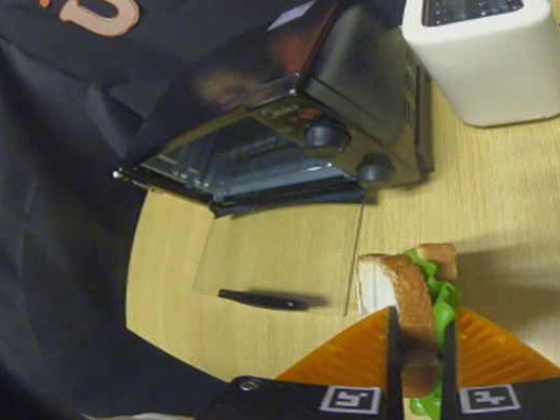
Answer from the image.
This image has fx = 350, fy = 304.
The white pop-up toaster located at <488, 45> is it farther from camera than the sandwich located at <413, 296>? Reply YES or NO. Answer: YES
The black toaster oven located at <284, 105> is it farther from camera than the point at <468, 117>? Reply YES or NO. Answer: NO
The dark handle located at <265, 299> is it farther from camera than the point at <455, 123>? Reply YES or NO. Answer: YES
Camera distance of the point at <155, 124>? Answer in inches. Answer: around 17.7 in
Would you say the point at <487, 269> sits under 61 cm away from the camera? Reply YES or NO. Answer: YES
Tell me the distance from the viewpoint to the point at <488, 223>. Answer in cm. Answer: around 27.5 cm
